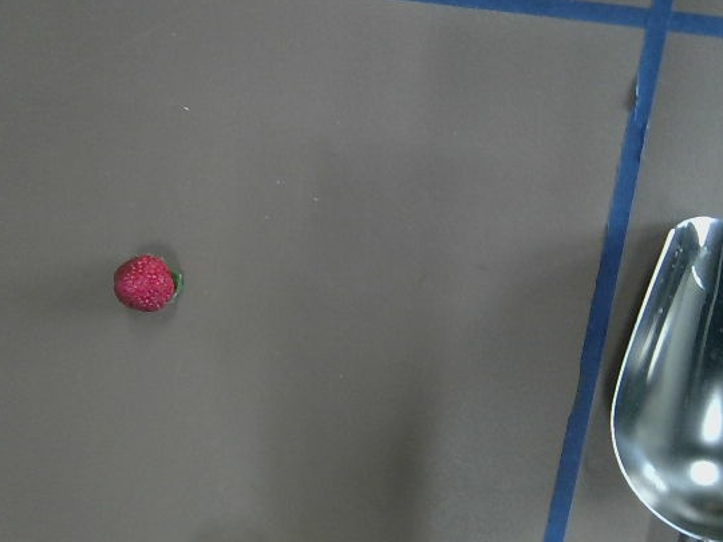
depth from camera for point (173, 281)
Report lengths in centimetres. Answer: ~34.6 centimetres
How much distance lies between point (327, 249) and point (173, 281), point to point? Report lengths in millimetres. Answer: ~89 millimetres
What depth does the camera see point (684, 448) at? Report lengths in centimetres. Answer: ~29.5 centimetres
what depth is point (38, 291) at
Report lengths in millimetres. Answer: ~367 millimetres
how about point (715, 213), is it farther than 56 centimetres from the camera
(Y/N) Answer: N
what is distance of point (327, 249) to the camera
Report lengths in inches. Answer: ~13.4 inches
